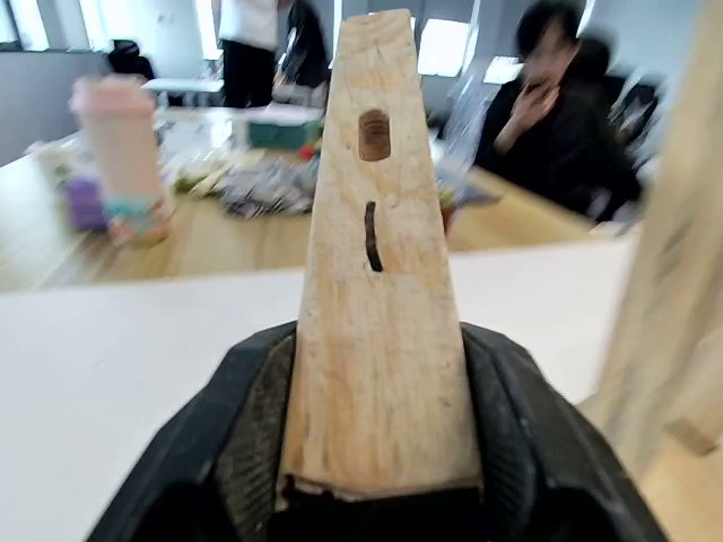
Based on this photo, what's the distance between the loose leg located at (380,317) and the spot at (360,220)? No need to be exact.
3 centimetres.
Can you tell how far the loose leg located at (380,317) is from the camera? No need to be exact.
9 centimetres.
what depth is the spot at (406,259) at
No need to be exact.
10 centimetres.
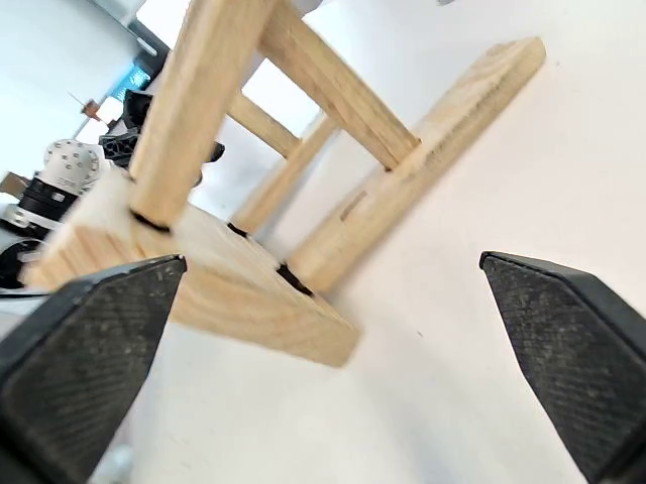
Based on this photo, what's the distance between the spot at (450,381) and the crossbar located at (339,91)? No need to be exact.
16 centimetres.
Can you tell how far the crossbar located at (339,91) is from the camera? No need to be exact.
18 centimetres.
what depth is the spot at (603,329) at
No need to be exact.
5 centimetres.
